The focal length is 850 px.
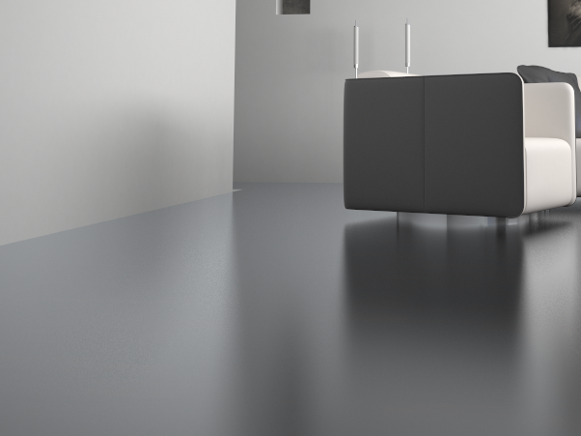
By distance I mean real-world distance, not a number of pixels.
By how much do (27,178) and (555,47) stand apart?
508 cm

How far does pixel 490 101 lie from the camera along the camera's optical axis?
356cm

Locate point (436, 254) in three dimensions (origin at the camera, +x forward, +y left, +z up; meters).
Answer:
(2.81, -0.48, -0.12)

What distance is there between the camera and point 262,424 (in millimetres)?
1185

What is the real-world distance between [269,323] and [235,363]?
12.2 inches

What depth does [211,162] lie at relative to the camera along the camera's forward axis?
18.5 ft

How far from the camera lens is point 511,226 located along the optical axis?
368 centimetres

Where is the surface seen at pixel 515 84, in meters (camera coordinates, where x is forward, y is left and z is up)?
(3.50, -0.95, 0.55)

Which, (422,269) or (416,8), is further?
(416,8)

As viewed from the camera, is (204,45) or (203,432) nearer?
(203,432)

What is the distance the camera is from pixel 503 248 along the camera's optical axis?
294 centimetres

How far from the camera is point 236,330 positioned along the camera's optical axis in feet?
5.73

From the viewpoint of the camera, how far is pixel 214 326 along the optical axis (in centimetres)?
178

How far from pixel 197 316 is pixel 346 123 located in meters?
2.26

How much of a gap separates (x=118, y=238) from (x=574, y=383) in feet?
7.45

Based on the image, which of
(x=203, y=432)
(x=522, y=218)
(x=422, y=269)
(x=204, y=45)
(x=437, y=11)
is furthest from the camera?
(x=437, y=11)

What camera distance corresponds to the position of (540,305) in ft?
6.38

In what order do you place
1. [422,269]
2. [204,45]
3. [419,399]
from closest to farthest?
[419,399], [422,269], [204,45]

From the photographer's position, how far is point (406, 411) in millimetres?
1227

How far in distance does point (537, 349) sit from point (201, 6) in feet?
13.6

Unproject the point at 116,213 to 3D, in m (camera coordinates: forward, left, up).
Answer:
(4.13, 0.81, 0.03)

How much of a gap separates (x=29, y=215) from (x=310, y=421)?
236cm

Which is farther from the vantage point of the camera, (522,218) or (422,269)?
(522,218)
